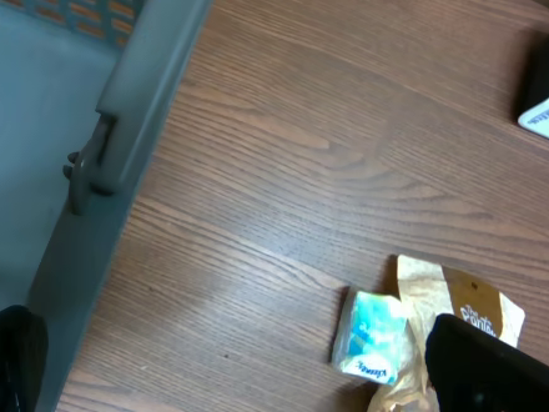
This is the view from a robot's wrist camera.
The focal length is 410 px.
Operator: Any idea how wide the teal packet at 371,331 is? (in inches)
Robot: 2.2 inches
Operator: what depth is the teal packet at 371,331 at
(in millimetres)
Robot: 352 millimetres
